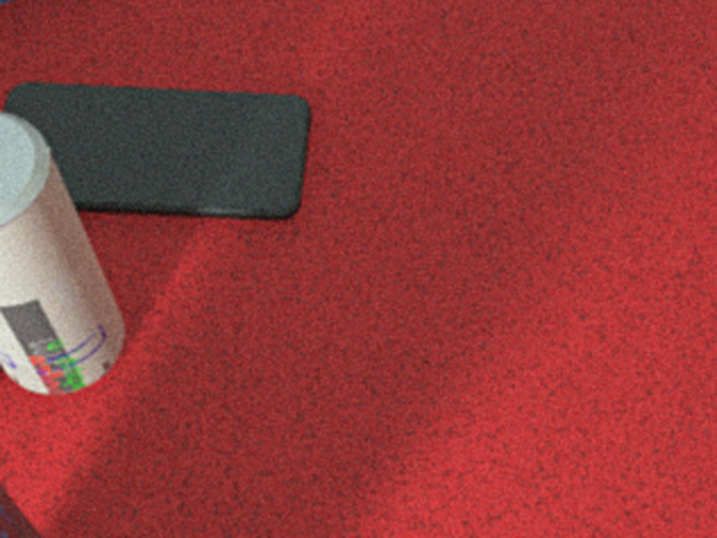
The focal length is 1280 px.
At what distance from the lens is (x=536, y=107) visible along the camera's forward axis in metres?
0.63

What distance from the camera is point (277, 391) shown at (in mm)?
558

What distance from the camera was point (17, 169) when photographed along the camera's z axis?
0.46 m

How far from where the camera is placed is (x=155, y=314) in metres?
0.58
